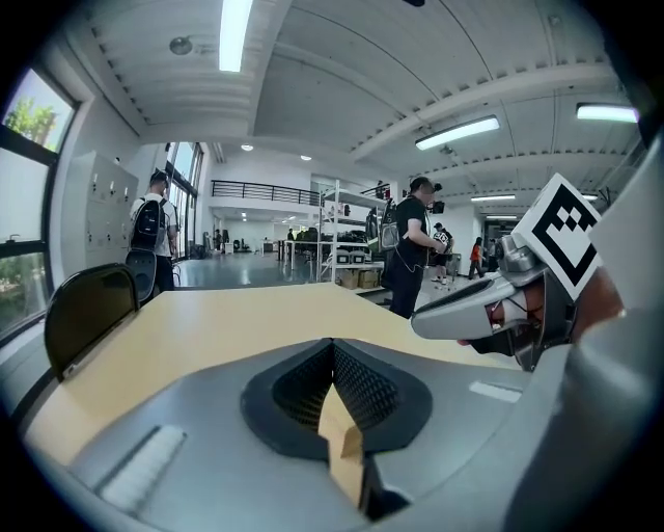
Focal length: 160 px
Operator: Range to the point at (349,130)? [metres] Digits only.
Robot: 2.024
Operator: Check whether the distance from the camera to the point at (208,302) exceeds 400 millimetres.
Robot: Yep
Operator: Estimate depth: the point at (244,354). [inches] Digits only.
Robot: 12.3
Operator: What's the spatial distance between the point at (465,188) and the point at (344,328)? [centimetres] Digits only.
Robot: 531.5
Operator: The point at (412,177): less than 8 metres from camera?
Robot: Yep
